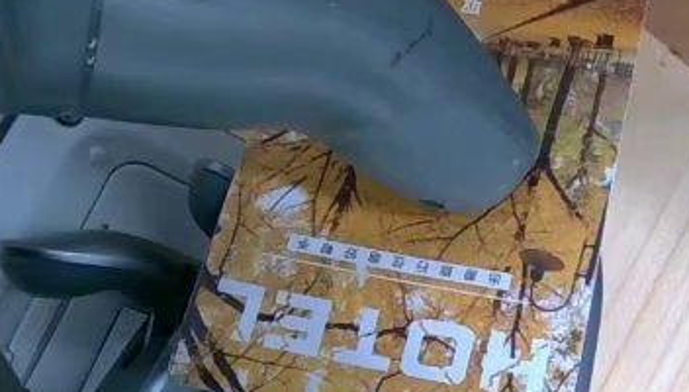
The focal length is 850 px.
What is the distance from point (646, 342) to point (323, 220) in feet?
0.414

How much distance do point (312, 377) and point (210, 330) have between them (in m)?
0.016

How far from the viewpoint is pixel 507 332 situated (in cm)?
11.5

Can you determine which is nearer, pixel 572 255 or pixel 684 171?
pixel 572 255

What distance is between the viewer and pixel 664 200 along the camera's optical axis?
0.688 ft

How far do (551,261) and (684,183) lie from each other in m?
0.112

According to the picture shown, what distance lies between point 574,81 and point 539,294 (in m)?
0.033

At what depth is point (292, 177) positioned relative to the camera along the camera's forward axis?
130mm

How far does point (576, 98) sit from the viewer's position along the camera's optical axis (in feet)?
0.405

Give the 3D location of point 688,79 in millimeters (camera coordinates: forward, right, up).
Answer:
(207, 87, 30)

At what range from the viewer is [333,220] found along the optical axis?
126 millimetres

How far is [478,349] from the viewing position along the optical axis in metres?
0.115

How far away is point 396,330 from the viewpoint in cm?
11.8

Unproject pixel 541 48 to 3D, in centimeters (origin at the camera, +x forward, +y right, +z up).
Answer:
(12.7, 3.0, 2.2)

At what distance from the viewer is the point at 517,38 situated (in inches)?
5.08

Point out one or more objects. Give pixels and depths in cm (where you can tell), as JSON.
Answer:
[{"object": "card", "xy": [419, 308], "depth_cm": 11.9}, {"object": "grey reader", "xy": [102, 244]}]
